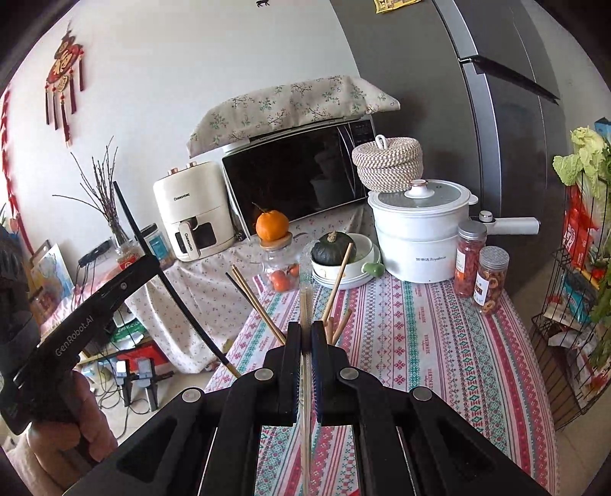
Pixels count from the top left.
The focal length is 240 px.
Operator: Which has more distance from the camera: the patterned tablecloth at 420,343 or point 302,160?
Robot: point 302,160
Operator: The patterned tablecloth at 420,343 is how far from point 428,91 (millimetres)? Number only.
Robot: 687
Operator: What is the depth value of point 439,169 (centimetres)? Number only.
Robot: 62.2
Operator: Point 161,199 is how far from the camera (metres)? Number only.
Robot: 0.611
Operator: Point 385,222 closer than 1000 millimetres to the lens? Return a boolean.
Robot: true
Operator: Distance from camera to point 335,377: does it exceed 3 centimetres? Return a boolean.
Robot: true
